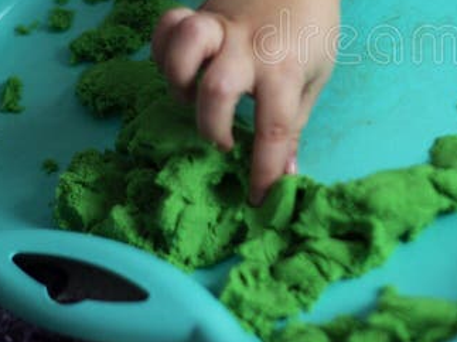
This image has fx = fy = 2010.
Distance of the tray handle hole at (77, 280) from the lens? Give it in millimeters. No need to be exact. 784 mm.
